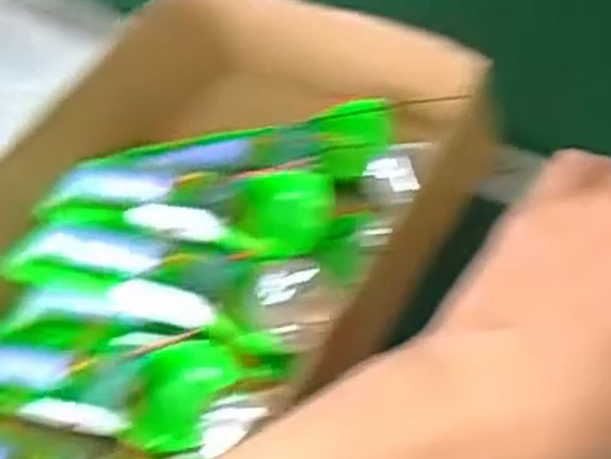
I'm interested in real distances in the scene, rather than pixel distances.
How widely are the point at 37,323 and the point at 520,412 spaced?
1.159ft

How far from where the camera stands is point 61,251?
48.6 cm

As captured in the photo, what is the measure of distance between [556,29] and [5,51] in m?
0.417

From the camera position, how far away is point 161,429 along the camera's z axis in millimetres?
427

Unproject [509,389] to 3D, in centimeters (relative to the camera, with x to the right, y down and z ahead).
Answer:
(5.3, 4.2, 22.1)

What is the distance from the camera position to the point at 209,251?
0.452 m

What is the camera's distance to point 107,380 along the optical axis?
1.476ft

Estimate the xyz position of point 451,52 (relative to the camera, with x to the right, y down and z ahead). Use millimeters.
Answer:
(79, -96, 471)

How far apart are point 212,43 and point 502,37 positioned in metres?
0.299

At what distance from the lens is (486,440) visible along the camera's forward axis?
0.221 meters

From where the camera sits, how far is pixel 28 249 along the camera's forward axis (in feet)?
1.637

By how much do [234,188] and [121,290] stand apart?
0.074m

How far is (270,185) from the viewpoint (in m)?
0.472

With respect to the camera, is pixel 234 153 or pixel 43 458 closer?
pixel 43 458

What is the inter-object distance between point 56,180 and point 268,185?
12.6 centimetres

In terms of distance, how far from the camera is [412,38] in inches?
18.84

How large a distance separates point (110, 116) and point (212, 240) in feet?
0.387

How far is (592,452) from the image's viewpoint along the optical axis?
0.720ft

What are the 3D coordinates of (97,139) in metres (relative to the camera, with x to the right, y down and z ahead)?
(-0.109, -0.049, 0.534)
